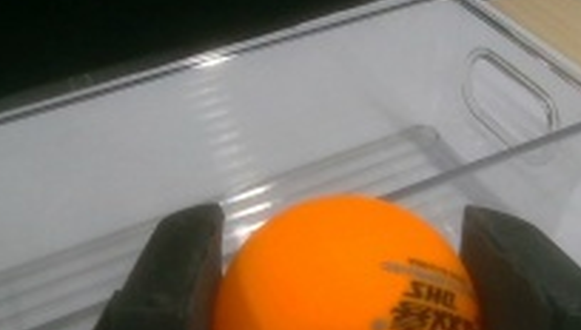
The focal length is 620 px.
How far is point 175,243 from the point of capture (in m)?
0.075

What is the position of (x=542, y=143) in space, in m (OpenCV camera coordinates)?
(0.081, -0.007, 0.199)

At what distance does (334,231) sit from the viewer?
0.075 metres

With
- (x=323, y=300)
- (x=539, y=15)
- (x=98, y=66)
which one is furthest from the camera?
(x=98, y=66)

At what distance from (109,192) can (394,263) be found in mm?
203

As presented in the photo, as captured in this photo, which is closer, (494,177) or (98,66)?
(494,177)

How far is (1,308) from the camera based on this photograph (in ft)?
0.787

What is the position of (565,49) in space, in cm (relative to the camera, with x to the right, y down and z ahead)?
(17.8, -7.4, 40.8)

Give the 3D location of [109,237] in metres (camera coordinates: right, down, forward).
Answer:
(-0.079, 0.032, 0.267)

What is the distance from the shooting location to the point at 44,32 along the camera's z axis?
3.874 ft

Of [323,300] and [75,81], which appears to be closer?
[323,300]

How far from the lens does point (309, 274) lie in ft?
0.234

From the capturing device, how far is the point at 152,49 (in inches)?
51.75

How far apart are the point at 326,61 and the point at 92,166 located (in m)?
0.105

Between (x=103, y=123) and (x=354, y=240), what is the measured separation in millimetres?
180

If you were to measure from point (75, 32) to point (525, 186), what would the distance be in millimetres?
1141

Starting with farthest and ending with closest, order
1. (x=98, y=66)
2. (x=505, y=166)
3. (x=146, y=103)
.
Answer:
(x=98, y=66)
(x=146, y=103)
(x=505, y=166)

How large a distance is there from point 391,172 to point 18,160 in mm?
162

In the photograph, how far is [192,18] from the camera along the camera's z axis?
4.295 feet

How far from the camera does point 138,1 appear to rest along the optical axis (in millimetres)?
1224

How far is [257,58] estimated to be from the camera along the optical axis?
0.812 feet

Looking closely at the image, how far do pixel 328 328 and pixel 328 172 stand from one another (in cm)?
22.7
